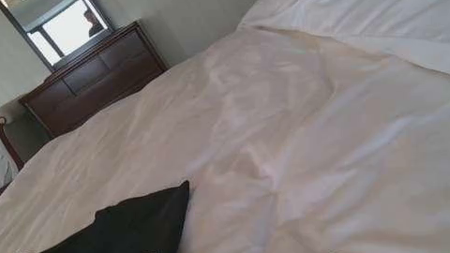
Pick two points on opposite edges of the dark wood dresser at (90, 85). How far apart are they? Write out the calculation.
Real span ≈ 114.5 cm
Edge pixels: (38, 120), (151, 45)
Apparent span = sqrt((151 - 38)^2 + (120 - 45)^2) = 136 px
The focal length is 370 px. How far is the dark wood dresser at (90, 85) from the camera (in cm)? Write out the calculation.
Distance from the camera = focal length * real span / apparent span = 370 * 114.5 / 136 = 311.5 cm
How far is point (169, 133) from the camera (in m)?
0.784
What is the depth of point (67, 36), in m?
3.250
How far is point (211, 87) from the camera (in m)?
0.898
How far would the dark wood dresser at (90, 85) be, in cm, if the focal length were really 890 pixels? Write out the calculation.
Distance from the camera = focal length * real span / apparent span = 890 * 114.5 / 136 = 749.3 cm
